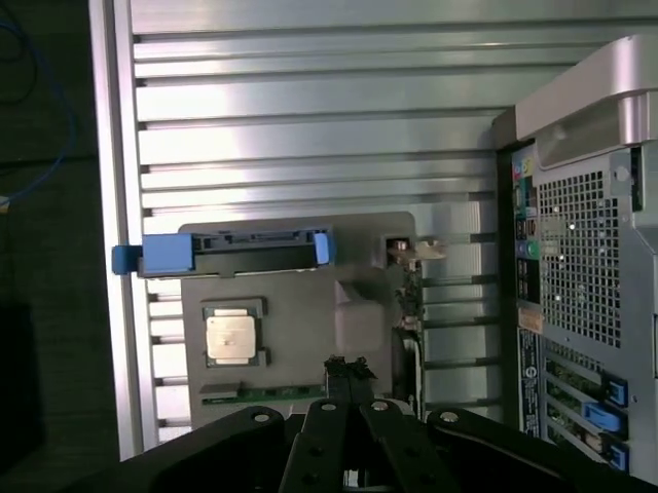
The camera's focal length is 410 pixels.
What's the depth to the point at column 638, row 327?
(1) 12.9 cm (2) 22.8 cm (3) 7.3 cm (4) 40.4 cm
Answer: (2) 22.8 cm
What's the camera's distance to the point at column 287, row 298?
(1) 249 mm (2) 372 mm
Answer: (2) 372 mm
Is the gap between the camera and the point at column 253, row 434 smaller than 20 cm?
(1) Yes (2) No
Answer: (1) Yes
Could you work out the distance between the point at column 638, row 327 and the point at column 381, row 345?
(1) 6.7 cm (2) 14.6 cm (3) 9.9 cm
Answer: (2) 14.6 cm
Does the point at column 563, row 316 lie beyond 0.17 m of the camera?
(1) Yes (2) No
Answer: (1) Yes
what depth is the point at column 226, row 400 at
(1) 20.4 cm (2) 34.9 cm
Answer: (2) 34.9 cm
